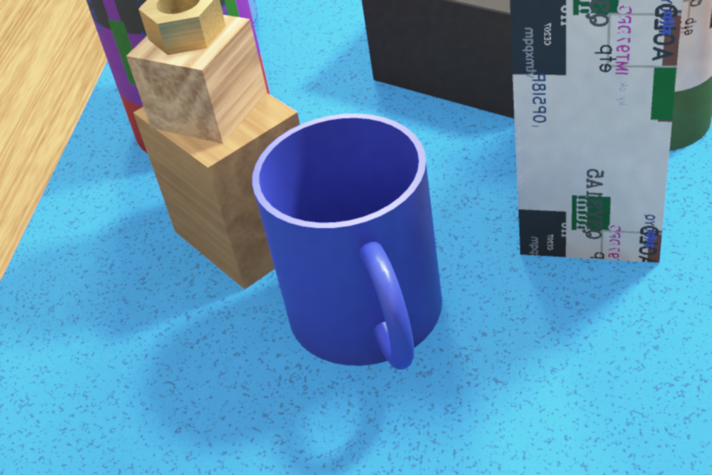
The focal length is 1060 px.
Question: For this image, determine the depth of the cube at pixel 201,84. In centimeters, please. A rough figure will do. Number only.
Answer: 48

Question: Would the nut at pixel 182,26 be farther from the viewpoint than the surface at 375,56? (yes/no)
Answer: no

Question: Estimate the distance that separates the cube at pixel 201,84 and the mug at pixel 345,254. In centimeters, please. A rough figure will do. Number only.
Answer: 11

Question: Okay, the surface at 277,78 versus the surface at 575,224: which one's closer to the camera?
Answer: surface at 575,224

